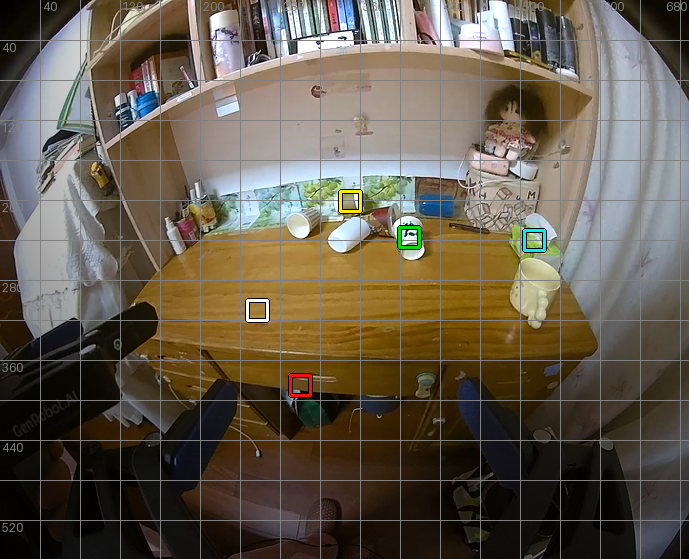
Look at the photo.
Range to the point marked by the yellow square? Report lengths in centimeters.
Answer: 71.6
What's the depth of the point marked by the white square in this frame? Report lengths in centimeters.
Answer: 50.2
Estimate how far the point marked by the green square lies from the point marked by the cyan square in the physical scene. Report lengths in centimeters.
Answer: 29.5
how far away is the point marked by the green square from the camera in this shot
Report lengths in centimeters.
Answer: 53.9
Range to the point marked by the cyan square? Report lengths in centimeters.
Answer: 48.0
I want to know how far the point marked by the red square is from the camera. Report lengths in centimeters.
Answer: 53.7
